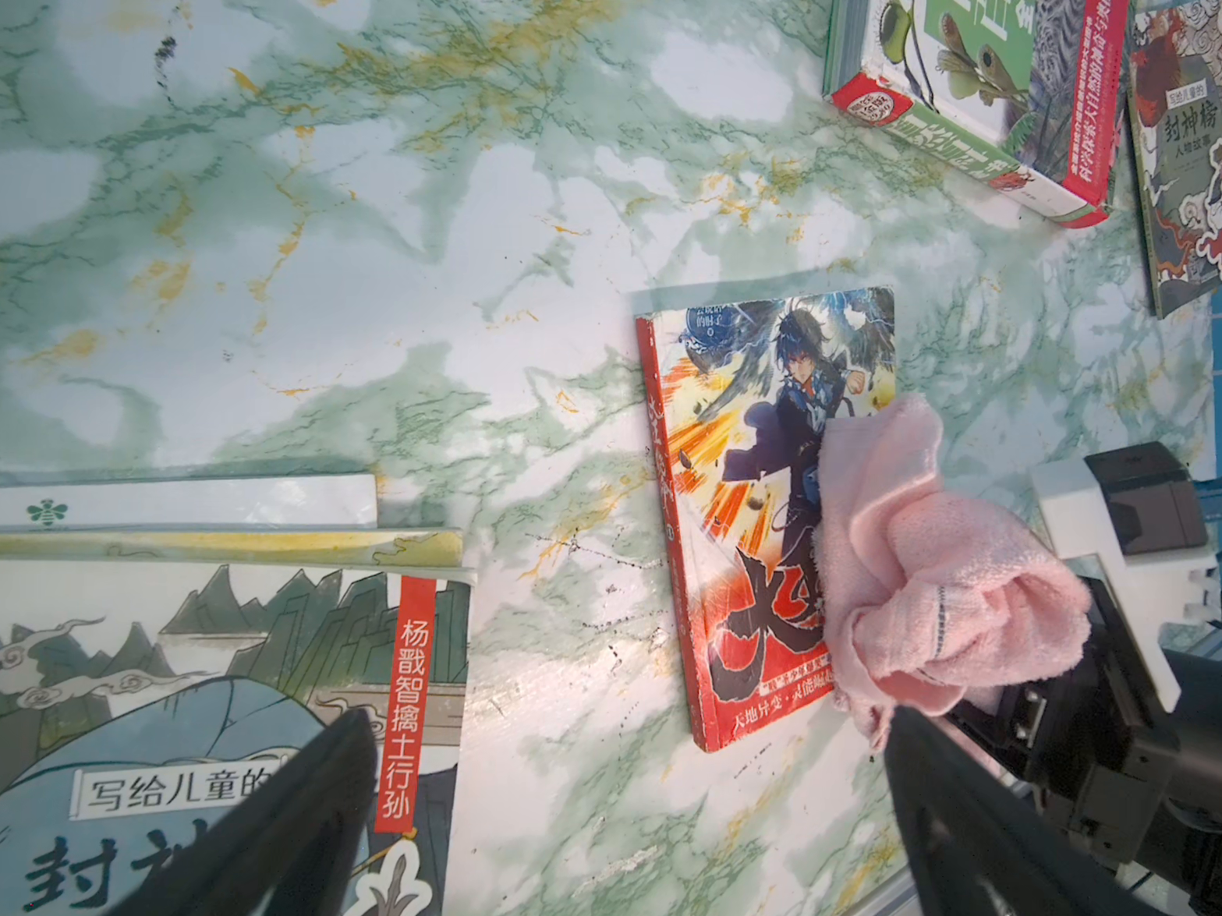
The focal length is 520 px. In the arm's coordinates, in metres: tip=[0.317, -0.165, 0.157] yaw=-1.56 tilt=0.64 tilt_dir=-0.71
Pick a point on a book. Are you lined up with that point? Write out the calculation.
Book: at (763, 368)
Spot straight below the gripper: (474, 567)
Offset right in the image ~ 0.143 m
Offset up in the image ~ 0.083 m
Image right, in the arm's axes = (cos(yaw), sin(yaw)) = (cos(-1.56), sin(-1.56)) = (0.011, -1.000)
Image up, in the arm's axes = (-sin(yaw), cos(yaw)) = (1.000, 0.011)
Move = offset right * image right + offset up * image up = 0.143 * (0.011, -1.000) + 0.083 * (1.000, 0.011) = (0.085, -0.142) m
New position = tip + move = (0.317, -0.165) + (0.085, -0.142) = (0.402, -0.307) m
Length of the move = sqrt(0.085**2 + (-0.142)**2) = 0.165 m
Lined up (within 0.02 m)? 0.165 >= 0.02, so no
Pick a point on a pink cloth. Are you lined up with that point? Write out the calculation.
Pink cloth: at (956, 609)
Spot straight below the gripper: (474, 567)
Offset right in the image ~ 0.169 m
Offset up in the image ~ -0.014 m
Image right, in the arm's axes = (cos(yaw), sin(yaw)) = (cos(-1.56), sin(-1.56)) = (0.011, -1.000)
Image up, in the arm's axes = (-sin(yaw), cos(yaw)) = (1.000, 0.011)
Move = offset right * image right + offset up * image up = 0.169 * (0.011, -1.000) + (-0.014) * (1.000, 0.011) = (-0.012, -0.169) m
New position = tip + move = (0.317, -0.165) + (-0.012, -0.169) = (0.305, -0.334) m
Length of the move = sqrt((-0.012)**2 + (-0.169)**2) = 0.169 m
Lined up (within 0.02 m)? 0.169 >= 0.02, so no
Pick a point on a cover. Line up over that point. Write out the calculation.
Cover: at (77, 706)
Spot straight below the gripper: (474, 567)
Offset right in the image ~ -0.121 m
Offset up in the image ~ -0.026 m
Image right, in the arm's axes = (cos(yaw), sin(yaw)) = (cos(-1.56), sin(-1.56)) = (0.011, -1.000)
Image up, in the arm's axes = (-sin(yaw), cos(yaw)) = (1.000, 0.011)
Move = offset right * image right + offset up * image up = -0.121 * (0.011, -1.000) + (-0.026) * (1.000, 0.011) = (-0.027, 0.121) m
New position = tip + move = (0.317, -0.165) + (-0.027, 0.121) = (0.290, -0.044) m
Length of the move = sqrt((-0.027)**2 + 0.121**2) = 0.124 m
Lined up to begin with (within 0.02 m)? 0.124 >= 0.02, so no
